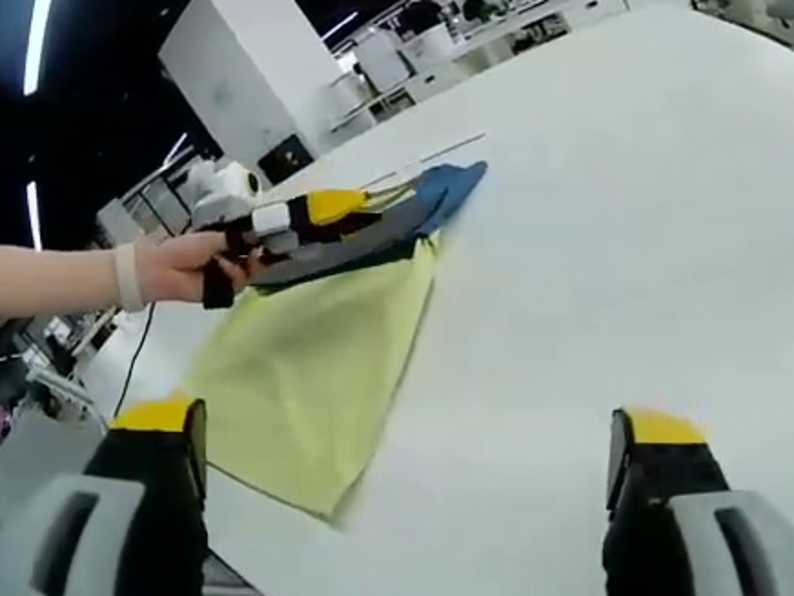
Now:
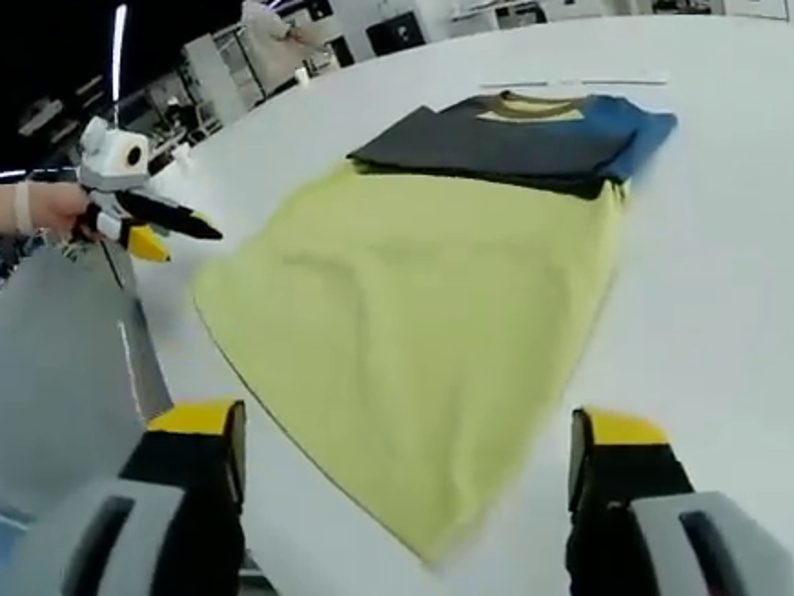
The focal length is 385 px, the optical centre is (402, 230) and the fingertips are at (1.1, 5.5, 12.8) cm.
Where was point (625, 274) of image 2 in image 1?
[435, 310]
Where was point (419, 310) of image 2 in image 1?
[309, 376]
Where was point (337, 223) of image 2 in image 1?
[251, 337]
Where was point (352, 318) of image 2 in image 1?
[270, 396]
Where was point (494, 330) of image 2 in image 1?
[351, 373]
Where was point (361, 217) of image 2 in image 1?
[266, 328]
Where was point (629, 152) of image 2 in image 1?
[440, 209]
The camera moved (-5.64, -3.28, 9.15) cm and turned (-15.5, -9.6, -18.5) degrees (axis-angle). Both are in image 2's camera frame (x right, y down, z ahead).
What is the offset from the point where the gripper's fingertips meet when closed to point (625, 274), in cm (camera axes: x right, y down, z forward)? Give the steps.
Match in image 1: (435, 310)
Lens distortion: too large to triangulate
Depth by eye ≈ 18.0 cm
Right of the camera ≈ 11.9 cm
Down from the camera ≈ 2.3 cm
Offset = (right, down, depth) - fingertips = (11.9, 2.3, 18.0) - (1.1, 5.5, 12.8) = (10.8, -3.2, 5.2) cm
Would closing now pinch that exact spot? no
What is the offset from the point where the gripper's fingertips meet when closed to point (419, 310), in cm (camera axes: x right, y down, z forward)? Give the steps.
Match in image 1: (309, 376)
Lens distortion: too large to triangulate
Depth by eye ≈ 21.7 cm
Right of the camera = (x - centre x) * depth / focal length = (419 - 402) * 21.7 / 385 = 1.0 cm
Down from the camera = (y - centre y) * depth / focal length = (310 - 230) * 21.7 / 385 = 4.5 cm
Offset = (right, down, depth) - fingertips = (1.0, 4.5, 21.7) - (1.1, 5.5, 12.8) = (-0.1, -1.0, 8.9) cm
Would closing now pinch that exact spot? no
